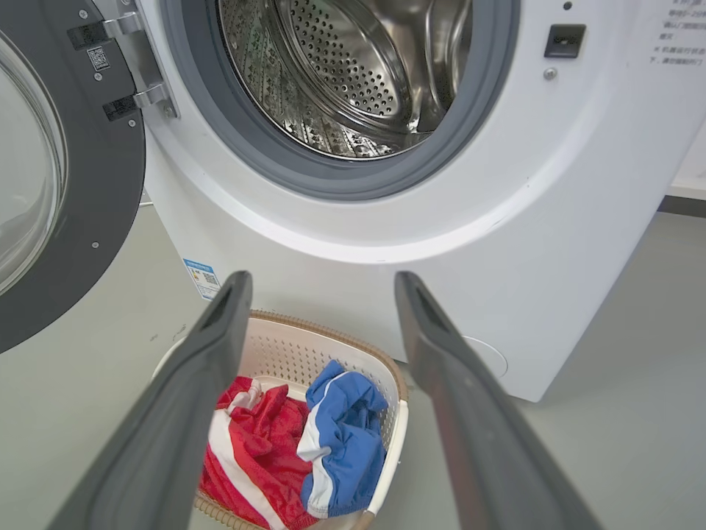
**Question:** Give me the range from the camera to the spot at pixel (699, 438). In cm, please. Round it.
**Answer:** Roughly 53 cm.

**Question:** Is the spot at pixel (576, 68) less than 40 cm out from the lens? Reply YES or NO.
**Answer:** YES.

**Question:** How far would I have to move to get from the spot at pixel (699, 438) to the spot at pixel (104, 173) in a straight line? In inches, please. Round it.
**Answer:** My estimate is 34 in.

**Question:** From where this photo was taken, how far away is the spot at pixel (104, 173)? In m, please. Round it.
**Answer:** 0.39 m, roughly.

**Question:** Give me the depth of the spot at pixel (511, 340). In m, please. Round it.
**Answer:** Depth: 0.47 m.

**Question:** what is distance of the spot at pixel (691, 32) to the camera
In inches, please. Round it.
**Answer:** I'd say 9 in.

